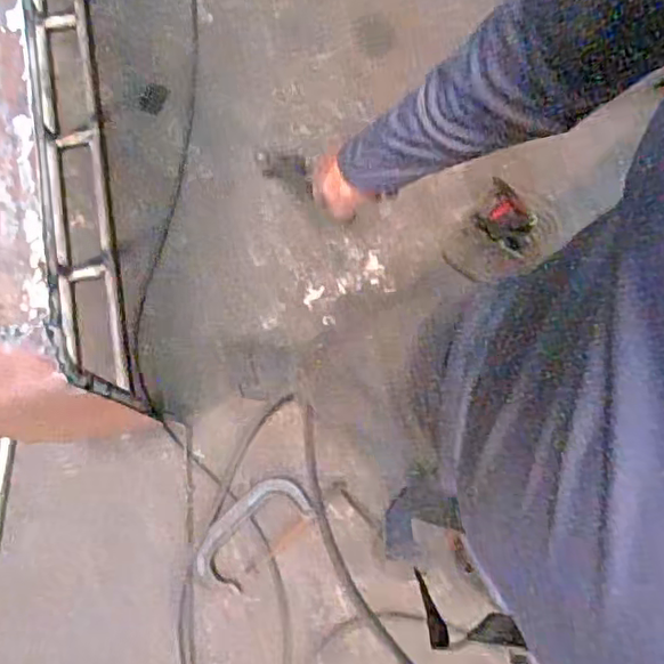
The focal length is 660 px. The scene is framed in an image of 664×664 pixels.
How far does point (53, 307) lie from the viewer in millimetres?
582

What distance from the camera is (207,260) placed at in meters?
1.444

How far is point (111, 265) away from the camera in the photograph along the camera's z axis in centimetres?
139.4

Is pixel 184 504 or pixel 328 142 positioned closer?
pixel 184 504

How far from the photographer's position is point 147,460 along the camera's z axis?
132.5cm

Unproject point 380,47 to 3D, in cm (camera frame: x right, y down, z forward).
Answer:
(12.5, -72.6, 164.6)

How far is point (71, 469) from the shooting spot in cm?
128.3

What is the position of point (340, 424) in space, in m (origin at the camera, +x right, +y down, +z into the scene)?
(0.011, 0.180, 1.373)

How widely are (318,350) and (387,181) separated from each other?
78.6cm

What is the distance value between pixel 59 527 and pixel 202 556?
0.278 m

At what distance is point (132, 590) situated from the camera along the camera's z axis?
128.1 cm

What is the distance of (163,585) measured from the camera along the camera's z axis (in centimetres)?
129.2

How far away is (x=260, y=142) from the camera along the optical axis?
1.543 m

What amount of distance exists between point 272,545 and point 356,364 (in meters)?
0.385

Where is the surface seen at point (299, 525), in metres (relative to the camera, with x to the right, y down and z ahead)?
(-0.068, 0.359, 1.313)

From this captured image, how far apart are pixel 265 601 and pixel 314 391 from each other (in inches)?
15.62

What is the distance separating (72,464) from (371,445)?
0.592m

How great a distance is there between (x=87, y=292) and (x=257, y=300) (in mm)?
366

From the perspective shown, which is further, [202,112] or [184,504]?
[202,112]

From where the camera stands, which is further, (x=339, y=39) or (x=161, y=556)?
(x=339, y=39)

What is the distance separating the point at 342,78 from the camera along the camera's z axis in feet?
5.544
